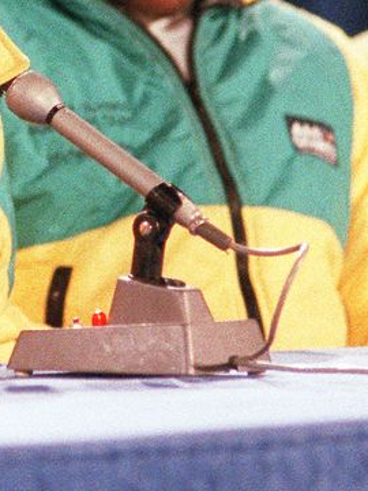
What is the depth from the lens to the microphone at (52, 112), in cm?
477.0
